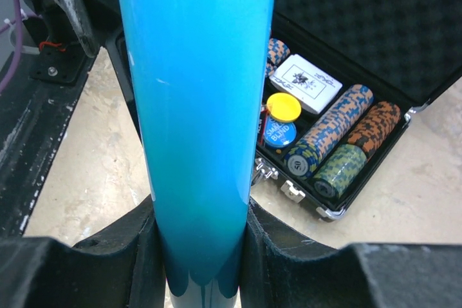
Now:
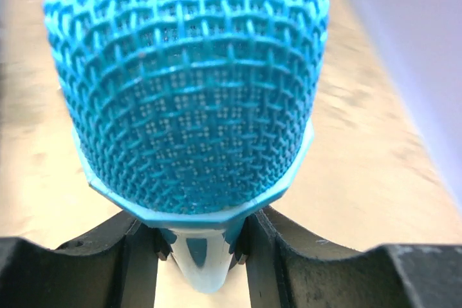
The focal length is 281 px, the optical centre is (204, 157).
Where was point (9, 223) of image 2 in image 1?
[63, 199]
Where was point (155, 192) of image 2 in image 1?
moved
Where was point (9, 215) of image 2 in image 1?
[65, 190]
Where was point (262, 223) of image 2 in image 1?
on the gripper
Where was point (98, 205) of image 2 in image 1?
hidden
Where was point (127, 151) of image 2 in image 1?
moved
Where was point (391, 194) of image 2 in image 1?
out of view
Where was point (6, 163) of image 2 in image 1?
[81, 132]
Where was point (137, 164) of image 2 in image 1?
moved
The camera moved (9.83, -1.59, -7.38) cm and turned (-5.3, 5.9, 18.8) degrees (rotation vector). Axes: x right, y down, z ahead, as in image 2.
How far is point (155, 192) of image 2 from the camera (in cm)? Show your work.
Match in image 1: it moved, so can't triangulate
Depth: about 7.1 cm
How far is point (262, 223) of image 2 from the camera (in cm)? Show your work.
Match in image 1: it moves with the camera, so can't triangulate
Depth: about 9.4 cm
